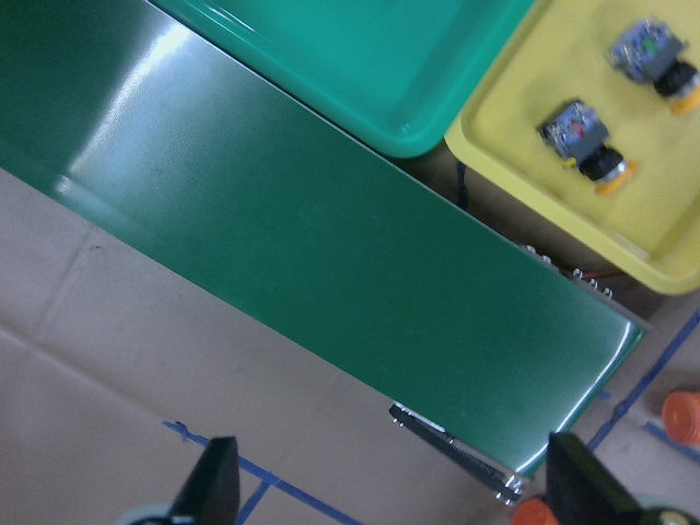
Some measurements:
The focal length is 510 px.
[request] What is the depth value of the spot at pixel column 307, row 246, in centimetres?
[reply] Approximately 36.0 centimetres.
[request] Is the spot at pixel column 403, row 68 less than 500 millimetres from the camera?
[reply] Yes
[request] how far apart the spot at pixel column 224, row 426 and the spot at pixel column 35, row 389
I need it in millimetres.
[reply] That's roughly 175 millimetres.
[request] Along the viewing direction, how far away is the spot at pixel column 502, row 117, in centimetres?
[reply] 41.3 centimetres, roughly.
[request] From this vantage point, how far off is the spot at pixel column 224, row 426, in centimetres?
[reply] Roughly 46.9 centimetres.
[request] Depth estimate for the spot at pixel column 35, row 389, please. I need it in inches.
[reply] The camera is 18.1 inches from the spot at pixel column 35, row 389.
